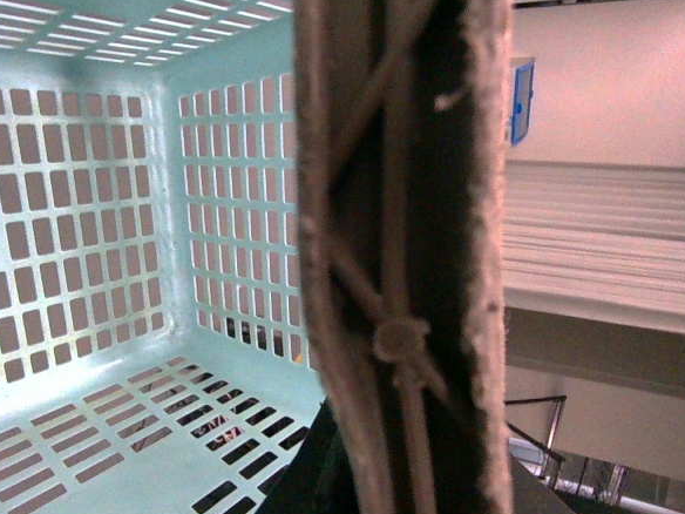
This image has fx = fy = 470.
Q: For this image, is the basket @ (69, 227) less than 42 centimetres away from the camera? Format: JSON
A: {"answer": true}
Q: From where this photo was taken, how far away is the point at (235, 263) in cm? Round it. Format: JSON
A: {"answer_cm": 32}
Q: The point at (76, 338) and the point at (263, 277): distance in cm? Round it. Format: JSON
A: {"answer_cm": 13}
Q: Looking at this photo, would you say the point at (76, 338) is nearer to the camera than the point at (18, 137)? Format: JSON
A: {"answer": false}
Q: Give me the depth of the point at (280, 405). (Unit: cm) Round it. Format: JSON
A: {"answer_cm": 31}
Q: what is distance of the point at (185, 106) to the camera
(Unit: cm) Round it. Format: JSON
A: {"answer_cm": 30}
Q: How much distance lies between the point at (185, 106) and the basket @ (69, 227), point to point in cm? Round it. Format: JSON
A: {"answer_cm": 11}
